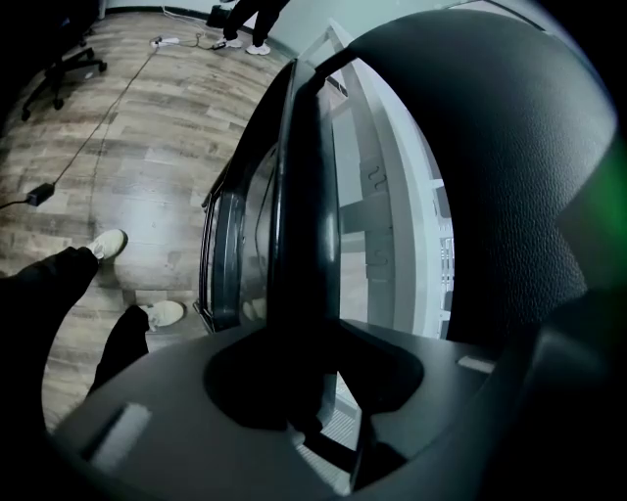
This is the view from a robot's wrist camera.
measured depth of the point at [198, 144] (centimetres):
56.6
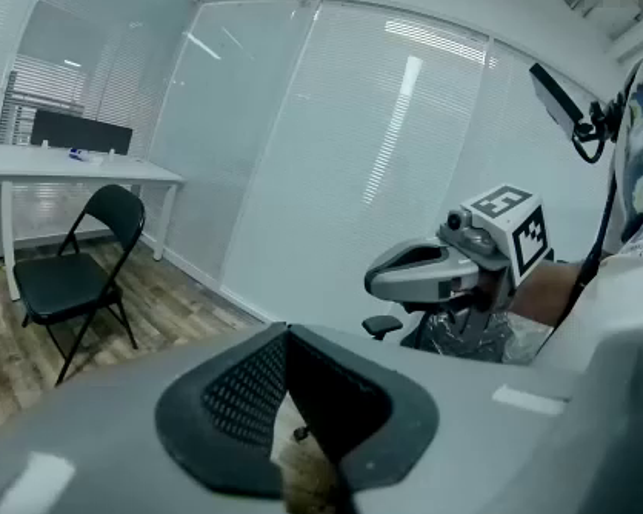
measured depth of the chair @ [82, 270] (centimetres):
72.0
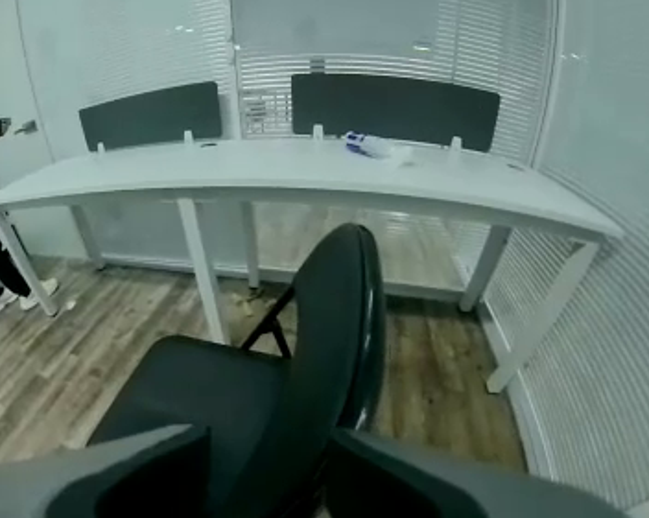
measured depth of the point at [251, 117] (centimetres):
108.0
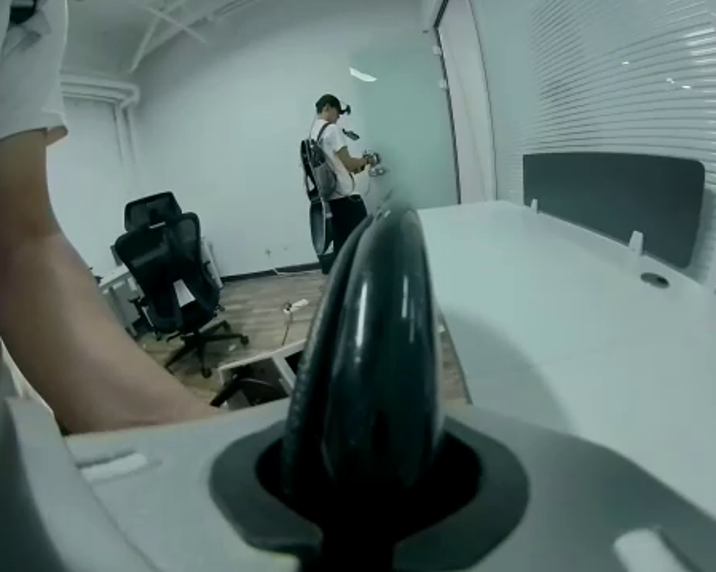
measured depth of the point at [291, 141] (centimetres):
226.6
